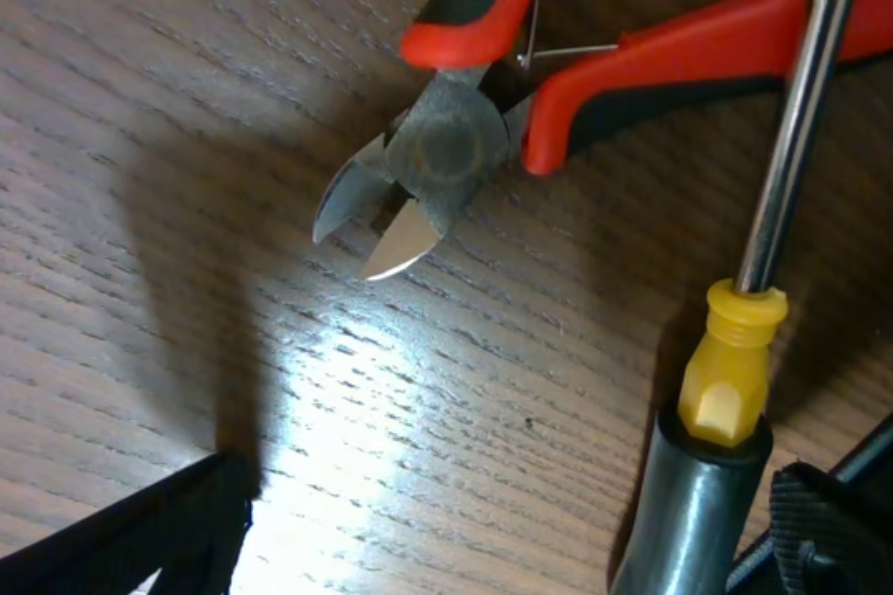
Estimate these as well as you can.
Homework: given the wrist camera view, must the robot's hand move up or down to point directly at the screwdriver near 725,412?
1: down
2: up

2

What's the horizontal offset of the screwdriver near 725,412 from the tool tip in this view?
1: 1.3 inches right
2: 1.3 inches left

1

Estimate the distance from the camera to the screwdriver near 725,412.
1: 3.2 inches
2: 14.3 inches
3: 6.8 inches

1

